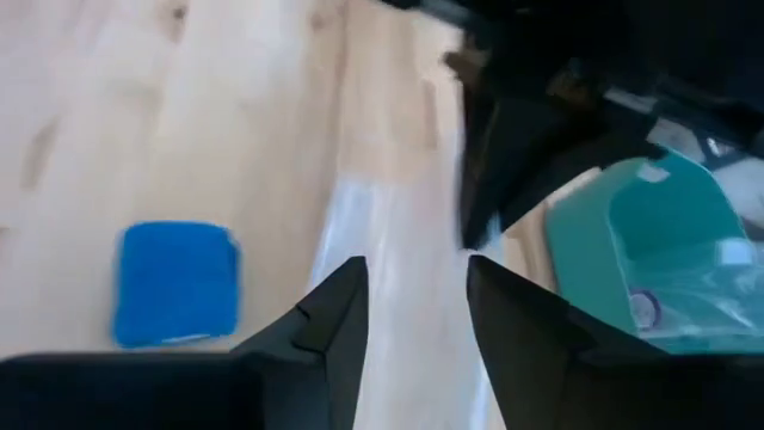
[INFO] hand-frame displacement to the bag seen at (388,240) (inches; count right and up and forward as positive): (-0.2, -2.8, 7.3)
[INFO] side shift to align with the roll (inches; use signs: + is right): -4.0
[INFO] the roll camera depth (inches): 6.8
